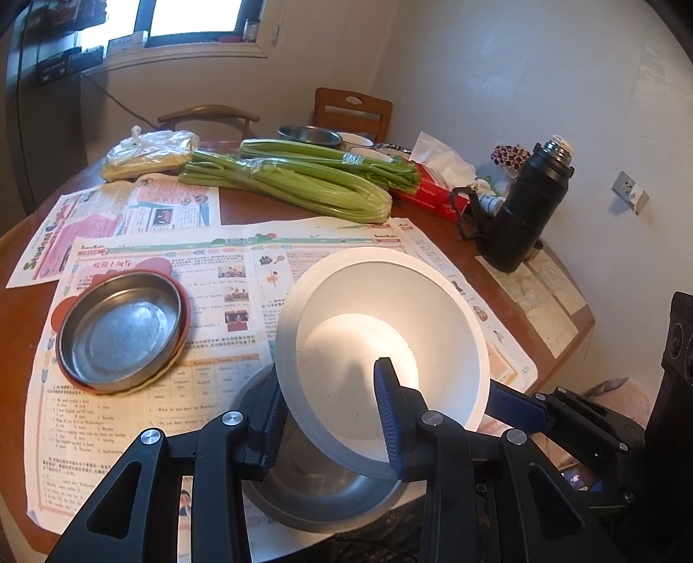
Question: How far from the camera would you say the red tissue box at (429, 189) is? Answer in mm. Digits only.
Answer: 565

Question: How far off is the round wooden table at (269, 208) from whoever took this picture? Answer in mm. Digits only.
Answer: 450

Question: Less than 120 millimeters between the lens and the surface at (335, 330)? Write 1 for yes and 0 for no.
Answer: 0

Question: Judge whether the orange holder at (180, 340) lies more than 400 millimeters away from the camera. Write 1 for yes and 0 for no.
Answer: 0

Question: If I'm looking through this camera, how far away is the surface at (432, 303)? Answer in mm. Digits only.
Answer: 152

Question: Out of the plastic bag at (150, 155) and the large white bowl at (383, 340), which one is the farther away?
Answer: plastic bag

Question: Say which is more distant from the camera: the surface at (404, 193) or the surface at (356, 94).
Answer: surface at (356, 94)

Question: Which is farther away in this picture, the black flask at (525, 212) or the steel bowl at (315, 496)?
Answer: black flask

